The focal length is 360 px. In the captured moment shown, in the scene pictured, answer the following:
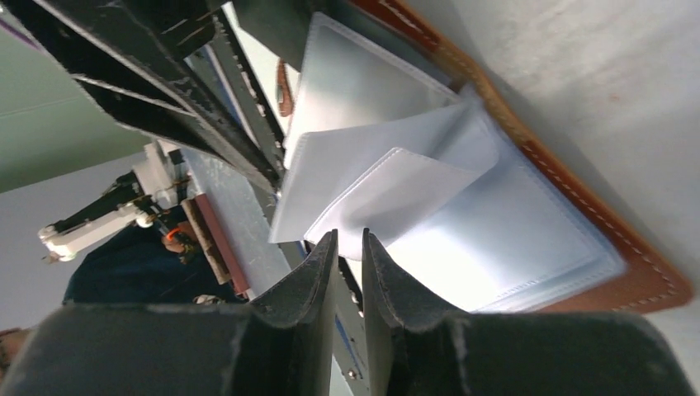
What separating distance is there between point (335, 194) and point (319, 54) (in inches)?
2.09

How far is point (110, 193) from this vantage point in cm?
91.2

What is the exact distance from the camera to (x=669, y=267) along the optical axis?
90mm

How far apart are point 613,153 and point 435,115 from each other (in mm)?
50

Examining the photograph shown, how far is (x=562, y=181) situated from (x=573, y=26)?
0.041 m

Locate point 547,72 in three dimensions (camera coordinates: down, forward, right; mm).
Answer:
(-35, 97, 54)

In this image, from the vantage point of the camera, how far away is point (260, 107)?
278mm

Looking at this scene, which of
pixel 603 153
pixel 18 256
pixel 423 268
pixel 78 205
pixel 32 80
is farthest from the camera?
pixel 78 205

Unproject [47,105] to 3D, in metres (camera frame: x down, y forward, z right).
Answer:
(-0.342, 1.296, -1.125)

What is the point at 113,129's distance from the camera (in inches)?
62.94

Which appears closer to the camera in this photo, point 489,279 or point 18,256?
point 489,279

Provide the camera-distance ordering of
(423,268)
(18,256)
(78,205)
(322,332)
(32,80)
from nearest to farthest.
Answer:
(322,332) → (423,268) → (32,80) → (18,256) → (78,205)

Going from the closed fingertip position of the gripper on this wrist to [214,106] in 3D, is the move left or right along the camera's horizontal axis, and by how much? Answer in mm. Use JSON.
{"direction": "left", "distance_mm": 41}

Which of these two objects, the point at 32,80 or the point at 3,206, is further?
the point at 3,206

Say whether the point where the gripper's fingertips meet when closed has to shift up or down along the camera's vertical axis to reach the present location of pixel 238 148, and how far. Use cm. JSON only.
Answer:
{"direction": "up", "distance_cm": 3.3}

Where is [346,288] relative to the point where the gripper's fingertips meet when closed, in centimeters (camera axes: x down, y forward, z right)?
(5.4, 13.2, -0.4)

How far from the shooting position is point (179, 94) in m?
0.105

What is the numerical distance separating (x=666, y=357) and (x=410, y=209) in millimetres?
107

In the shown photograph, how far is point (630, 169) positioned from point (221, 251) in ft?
2.140

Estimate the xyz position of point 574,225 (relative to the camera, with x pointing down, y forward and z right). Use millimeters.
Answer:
(8, 103, 65)

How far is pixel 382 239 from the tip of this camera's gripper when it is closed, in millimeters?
17

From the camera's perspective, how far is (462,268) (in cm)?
14.5

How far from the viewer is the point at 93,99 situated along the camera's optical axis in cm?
13.3

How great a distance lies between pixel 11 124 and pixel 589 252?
180.8 cm

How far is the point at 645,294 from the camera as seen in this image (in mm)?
97

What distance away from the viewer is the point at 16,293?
1483 mm
